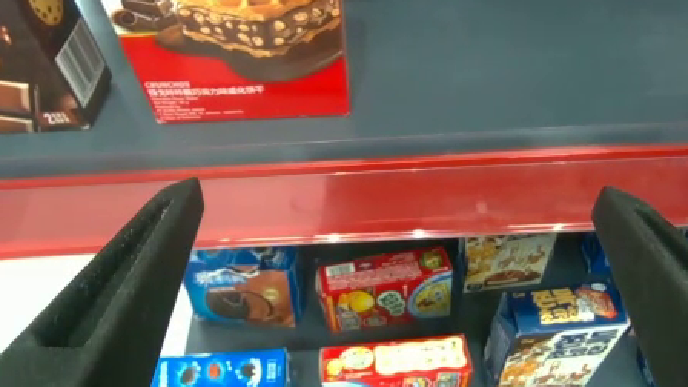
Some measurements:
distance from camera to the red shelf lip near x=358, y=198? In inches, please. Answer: 8.9 in.
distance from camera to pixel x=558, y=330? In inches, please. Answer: 16.3 in.
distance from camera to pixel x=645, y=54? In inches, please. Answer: 10.3 in.
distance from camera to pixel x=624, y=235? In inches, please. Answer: 4.3 in.
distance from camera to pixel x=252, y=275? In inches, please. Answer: 21.5 in.
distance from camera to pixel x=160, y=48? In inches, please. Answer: 8.4 in.
